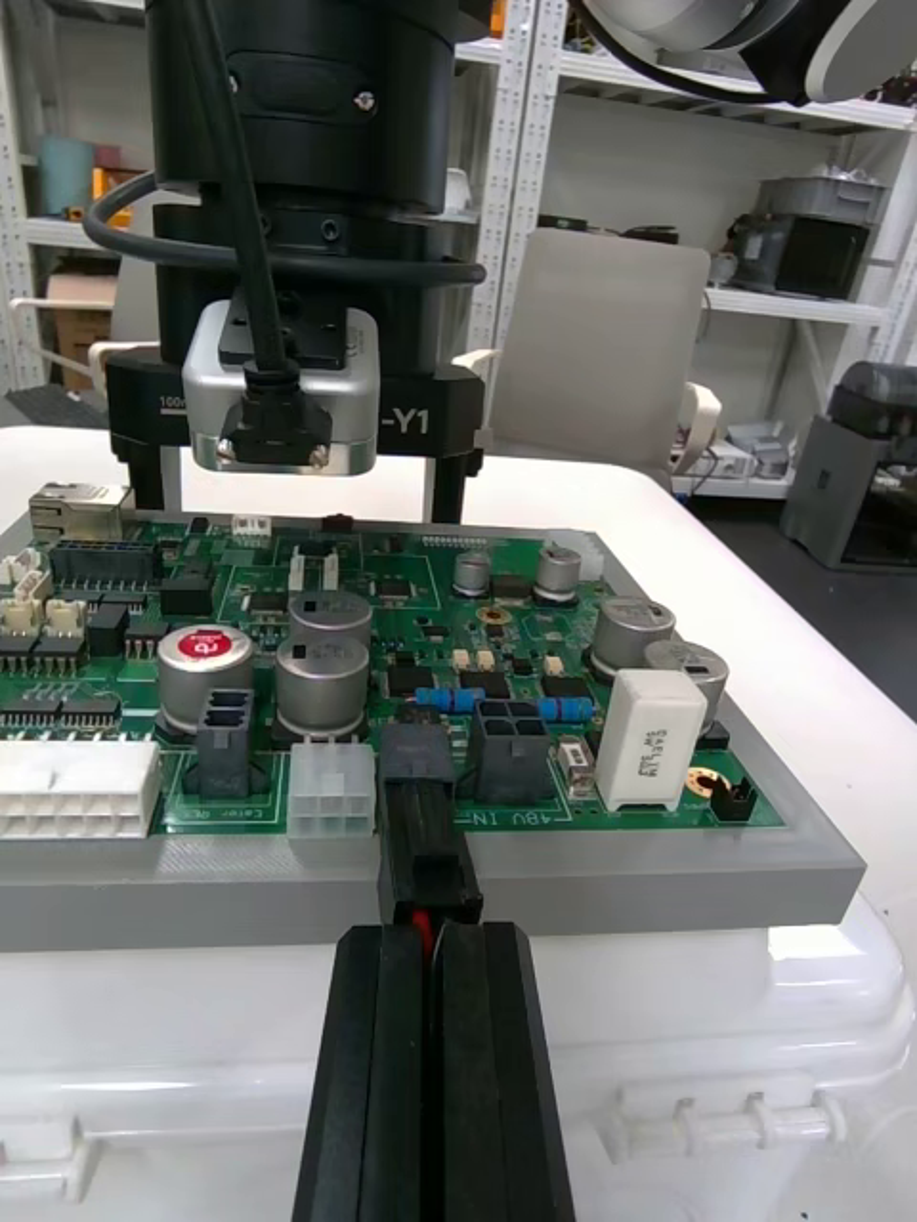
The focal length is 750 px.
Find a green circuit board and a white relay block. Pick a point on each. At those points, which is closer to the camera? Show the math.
Green circuit board: pixel (425, 566), depth: about 22.5 cm
White relay block: pixel (650, 732), depth: about 12.6 cm
Compare the depths: 12.6 < 22.5
Closer to the camera: white relay block
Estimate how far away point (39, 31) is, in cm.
214.7
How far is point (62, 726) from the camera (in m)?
0.143
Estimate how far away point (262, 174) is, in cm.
19.1
